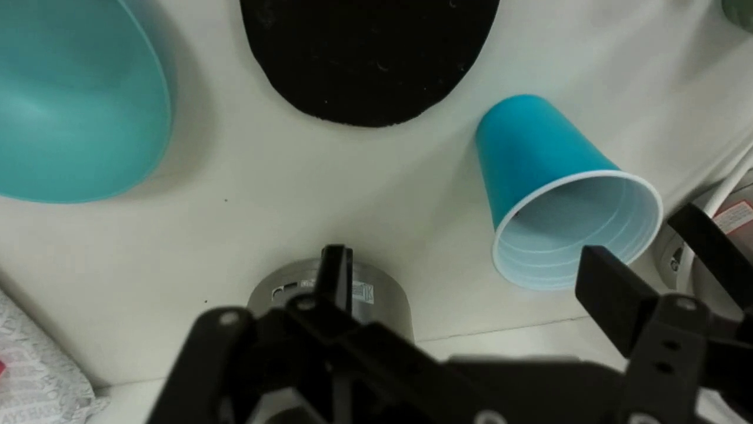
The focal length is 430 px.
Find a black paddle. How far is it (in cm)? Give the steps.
Location: (370, 64)
Endpoints: (259, 63), (473, 63)
Size in pixels = 473 − 259 = 214 px
Real size ≈ 14.2 cm
Distance = focal length × real size / size in pixels = 430 × 14.2 / 214 = 28.5 cm
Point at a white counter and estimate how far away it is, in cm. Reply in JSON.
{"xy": [264, 201], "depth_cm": 37.3}
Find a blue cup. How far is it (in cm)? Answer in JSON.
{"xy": [540, 167], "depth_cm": 23.7}
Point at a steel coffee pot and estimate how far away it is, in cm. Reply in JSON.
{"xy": [385, 301], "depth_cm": 39.1}
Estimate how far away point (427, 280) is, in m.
0.45
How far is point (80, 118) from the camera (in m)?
0.30
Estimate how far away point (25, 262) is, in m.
0.41
